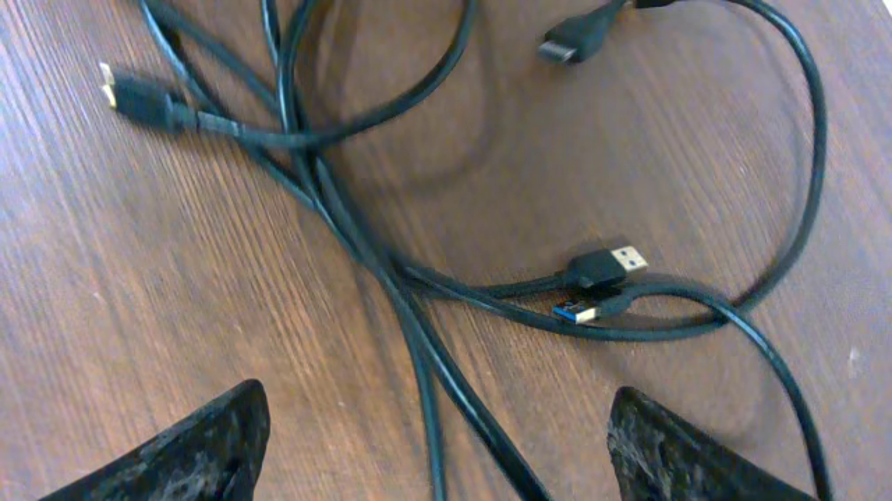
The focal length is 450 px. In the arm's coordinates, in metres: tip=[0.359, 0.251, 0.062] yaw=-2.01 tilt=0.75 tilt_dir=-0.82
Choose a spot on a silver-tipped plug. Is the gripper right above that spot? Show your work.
Silver-tipped plug: pixel (613, 262)
Spot straight below the gripper: (377, 396)
Offset right in the picture ~ 0.094 m
Offset up in the picture ~ 0.052 m
Picture right, in the arm's axes = (cos(yaw), sin(yaw)) = (cos(-2.01), sin(-2.01)) = (-0.425, -0.905)
Picture up, in the arm's axes = (-sin(yaw), cos(yaw)) = (0.905, -0.425)
Move = offset right * picture right + offset up * picture up = 0.094 * (-0.425, -0.905) + 0.052 * (0.905, -0.425) = (0.007, -0.107) m
Target = tip + move = (0.359, 0.251) + (0.007, -0.107) = (0.366, 0.144) m
Distance to move = sqrt(0.007**2 + (-0.107)**2) = 0.107 m
Lined up (within 0.02 m)? 0.107 >= 0.02, so no
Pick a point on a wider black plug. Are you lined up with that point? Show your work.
Wider black plug: pixel (570, 48)
Spot straight below the gripper: (377, 396)
Offset right in the picture ~ 0.078 m
Offset up in the picture ~ 0.151 m
Picture right, in the arm's axes = (cos(yaw), sin(yaw)) = (cos(-2.01), sin(-2.01)) = (-0.425, -0.905)
Picture up, in the arm's axes = (-sin(yaw), cos(yaw)) = (0.905, -0.425)
Move = offset right * picture right + offset up * picture up = 0.078 * (-0.425, -0.905) + 0.151 * (0.905, -0.425) = (0.104, -0.135) m
Target = tip + move = (0.359, 0.251) + (0.104, -0.135) = (0.463, 0.116) m
Distance to move = sqrt(0.104**2 + (-0.135)**2) = 0.170 m
Lined up (within 0.02 m)? 0.170 >= 0.02, so no
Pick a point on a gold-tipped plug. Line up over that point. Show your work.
Gold-tipped plug: pixel (131, 96)
Spot straight below the gripper: (377, 396)
Offset right in the picture ~ -0.088 m
Offset up in the picture ~ 0.095 m
Picture right, in the arm's axes = (cos(yaw), sin(yaw)) = (cos(-2.01), sin(-2.01)) = (-0.425, -0.905)
Picture up, in the arm's axes = (-sin(yaw), cos(yaw)) = (0.905, -0.425)
Move = offset right * picture right + offset up * picture up = -0.088 * (-0.425, -0.905) + 0.095 * (0.905, -0.425) = (0.123, 0.039) m
Target = tip + move = (0.359, 0.251) + (0.123, 0.039) = (0.482, 0.290) m
Distance to move = sqrt(0.123**2 + 0.039**2) = 0.129 m
Lined up to begin with (within 0.02 m)? 0.129 >= 0.02, so no
